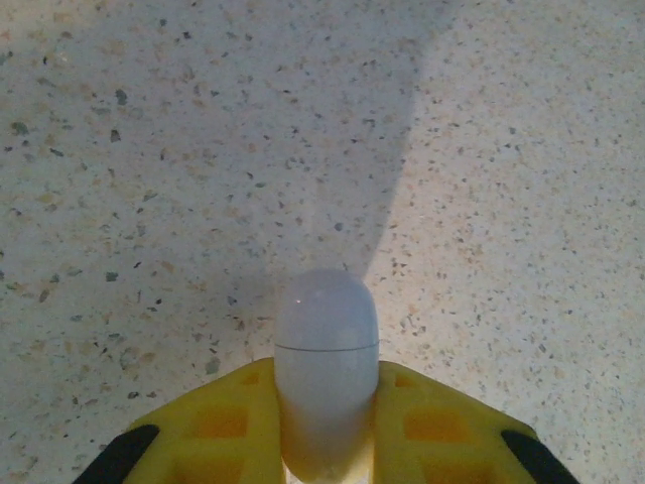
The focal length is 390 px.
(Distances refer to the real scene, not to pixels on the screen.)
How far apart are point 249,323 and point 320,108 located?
81 millimetres

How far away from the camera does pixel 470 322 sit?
167 millimetres

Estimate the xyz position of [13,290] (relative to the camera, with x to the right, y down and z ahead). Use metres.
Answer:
(-0.079, 0.013, 0.099)

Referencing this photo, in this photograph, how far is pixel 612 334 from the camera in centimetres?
21.2

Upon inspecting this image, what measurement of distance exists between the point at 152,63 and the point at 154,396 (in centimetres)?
9.9

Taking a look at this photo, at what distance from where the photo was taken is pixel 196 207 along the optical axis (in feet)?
0.40

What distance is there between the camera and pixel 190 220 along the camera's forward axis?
0.394 ft

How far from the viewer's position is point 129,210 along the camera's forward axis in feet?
0.37

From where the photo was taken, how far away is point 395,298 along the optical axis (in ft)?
0.49

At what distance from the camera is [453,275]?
0.541ft

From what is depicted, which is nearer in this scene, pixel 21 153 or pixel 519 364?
pixel 21 153

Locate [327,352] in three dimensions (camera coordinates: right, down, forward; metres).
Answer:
(0.001, 0.020, 0.069)

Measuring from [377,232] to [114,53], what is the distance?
0.340 feet

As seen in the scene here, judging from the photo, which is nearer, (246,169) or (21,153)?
(21,153)

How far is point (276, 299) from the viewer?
0.13 m

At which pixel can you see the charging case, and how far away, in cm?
(325, 333), 7.0 cm

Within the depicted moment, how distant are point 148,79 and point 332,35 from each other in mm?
71

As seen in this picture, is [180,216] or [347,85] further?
[347,85]
